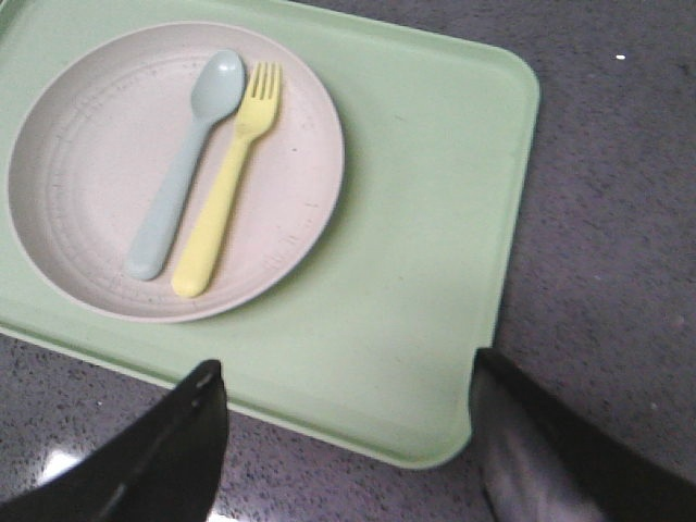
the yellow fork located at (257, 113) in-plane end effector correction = Left 2.4 in; up 1.2 in
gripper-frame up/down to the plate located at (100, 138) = Up 0.6 in
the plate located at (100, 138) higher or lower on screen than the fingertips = Higher
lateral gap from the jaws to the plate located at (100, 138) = Left 6.4 in
